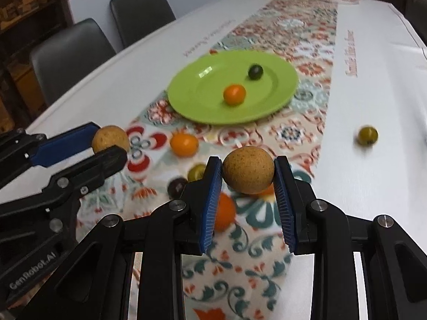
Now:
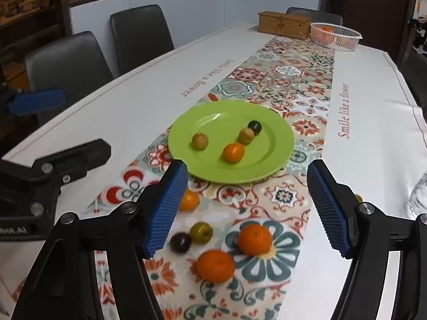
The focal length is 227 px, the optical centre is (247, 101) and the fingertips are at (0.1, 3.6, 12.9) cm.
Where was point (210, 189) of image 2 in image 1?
[211, 133]
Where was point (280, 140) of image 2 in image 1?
[283, 80]
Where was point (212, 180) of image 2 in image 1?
[213, 123]
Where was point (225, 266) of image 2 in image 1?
[225, 211]
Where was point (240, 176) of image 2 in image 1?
[241, 116]
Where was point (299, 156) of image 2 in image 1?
[304, 95]
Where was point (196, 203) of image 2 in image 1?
[194, 148]
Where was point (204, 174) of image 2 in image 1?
[204, 118]
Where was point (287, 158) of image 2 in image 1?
[290, 94]
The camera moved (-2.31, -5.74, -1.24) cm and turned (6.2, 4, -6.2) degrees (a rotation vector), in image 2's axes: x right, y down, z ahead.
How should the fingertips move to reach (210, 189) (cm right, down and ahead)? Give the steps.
In image 1: (211, 133)
Lens distortion: too large to triangulate
Depth by eye ≈ 30.7 cm
Right of the camera ≈ -5.4 cm
Down from the camera ≈ 12.7 cm
From the fingertips = (right, down, depth) - fingertips = (-5.4, 12.7, 30.7) - (0.1, 3.6, 12.9) = (-5.5, 9.1, 17.8) cm
If I closed now, would that point be between the fingertips? no
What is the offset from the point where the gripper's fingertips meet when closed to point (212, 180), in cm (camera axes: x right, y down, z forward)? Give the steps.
In image 1: (213, 123)
Lens distortion: too large to triangulate
Depth by eye ≈ 29.8 cm
Right of the camera ≈ -4.8 cm
Down from the camera ≈ 11.0 cm
From the fingertips = (right, down, depth) - fingertips = (-4.8, 11.0, 29.8) - (0.1, 3.6, 12.9) = (-4.9, 7.4, 16.9) cm
If I closed now, would that point be between the fingertips? no
